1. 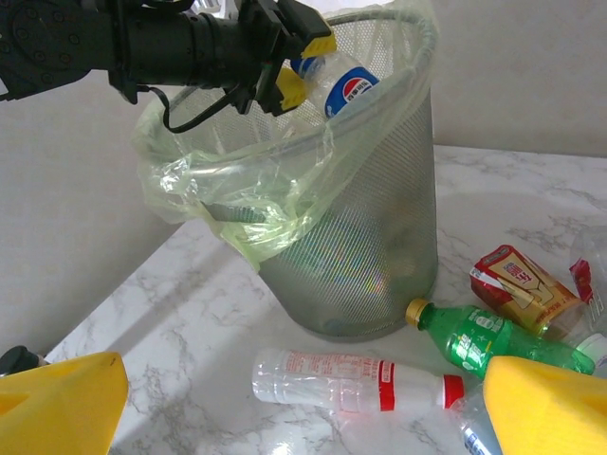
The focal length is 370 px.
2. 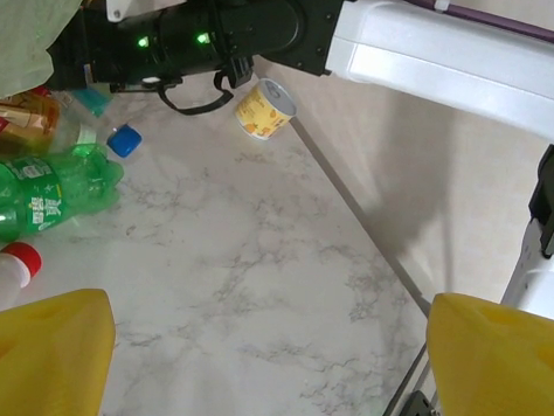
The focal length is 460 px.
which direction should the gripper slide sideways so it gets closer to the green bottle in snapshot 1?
right
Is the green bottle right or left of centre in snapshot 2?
left
